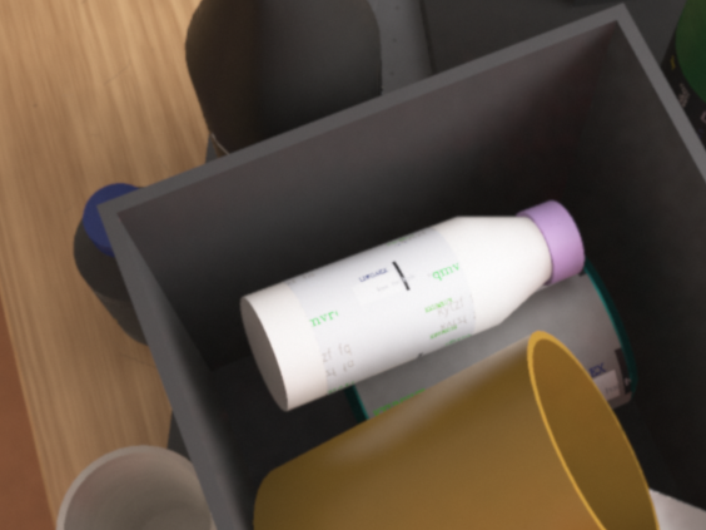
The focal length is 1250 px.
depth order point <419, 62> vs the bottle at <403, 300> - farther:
point <419, 62>
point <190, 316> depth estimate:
54.8 centimetres
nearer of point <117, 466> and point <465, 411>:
point <465, 411>
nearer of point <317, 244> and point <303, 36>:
point <303, 36>
